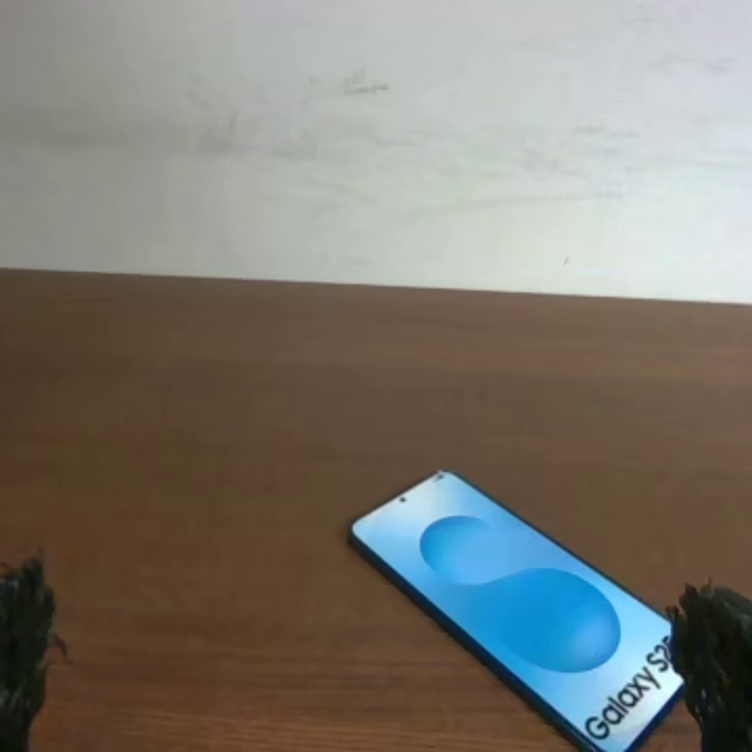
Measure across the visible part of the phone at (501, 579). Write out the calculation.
True size ~ 15.8 cm
Edge pixels: (401, 493), (661, 716)
Size in pixels = sqrt((661 - 401)**2 + (716 - 493)**2) = 343 px
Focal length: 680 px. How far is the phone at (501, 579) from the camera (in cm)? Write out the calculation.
Depth = focal length * true size / size in pixels = 680 * 15.8 / 343 = 31.3 cm
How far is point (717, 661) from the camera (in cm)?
8.9
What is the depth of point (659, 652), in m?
0.282
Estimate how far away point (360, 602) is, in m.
0.311
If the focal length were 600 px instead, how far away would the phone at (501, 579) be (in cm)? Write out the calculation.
Depth = focal length * true size / size in pixels = 600 * 15.8 / 343 = 27.6 cm
